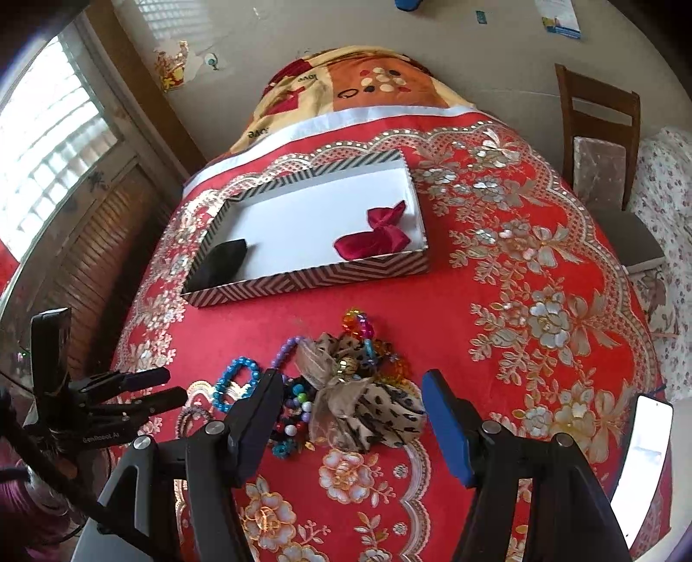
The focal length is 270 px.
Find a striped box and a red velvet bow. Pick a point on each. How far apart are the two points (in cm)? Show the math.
Striped box: at (409, 262), depth ≈ 25.5 cm
Red velvet bow: at (388, 238), depth ≈ 27.5 cm
Offset across the image ≈ 3.4 cm
Depth offset = 27.5 − 25.5 = 2.0 cm
Straight-line distance = √(offset across the image² + depth offset²) = √(3.4² + 2.0²) = 3.9 cm
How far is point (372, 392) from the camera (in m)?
0.169
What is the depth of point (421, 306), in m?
0.253
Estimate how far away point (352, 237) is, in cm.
29.0
